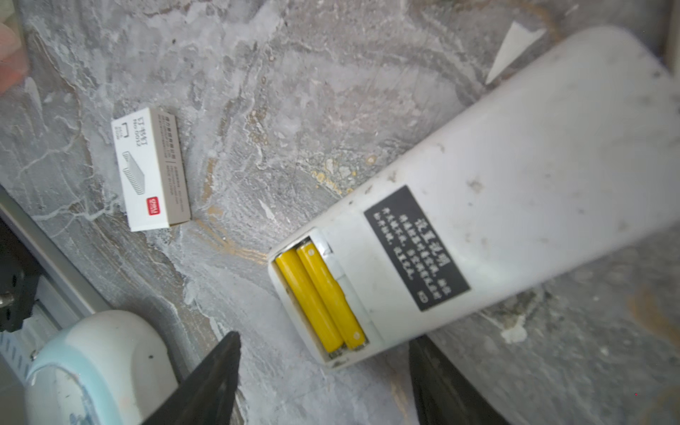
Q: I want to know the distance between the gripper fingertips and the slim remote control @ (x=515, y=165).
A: 88 millimeters
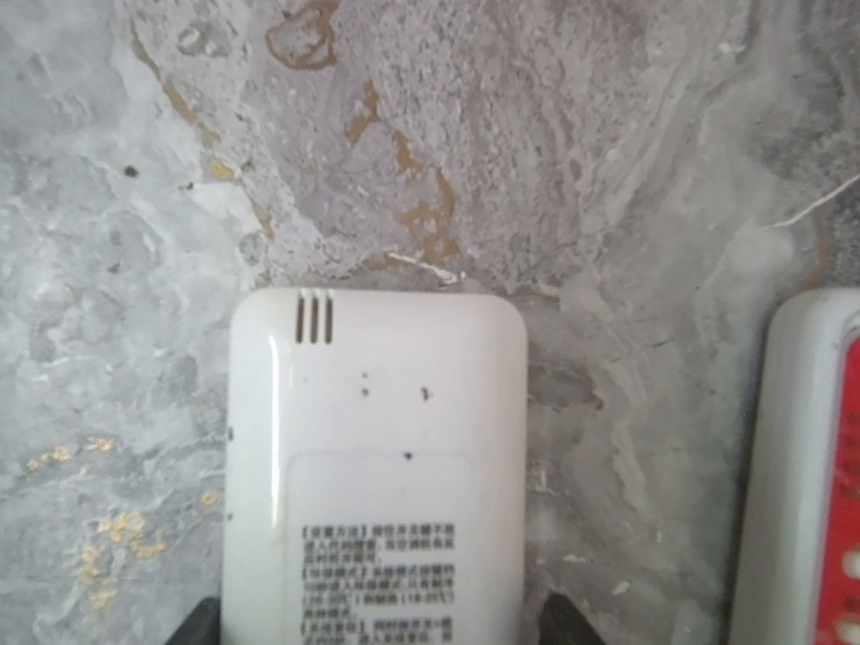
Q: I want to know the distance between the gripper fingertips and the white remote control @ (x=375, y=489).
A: 28 millimeters
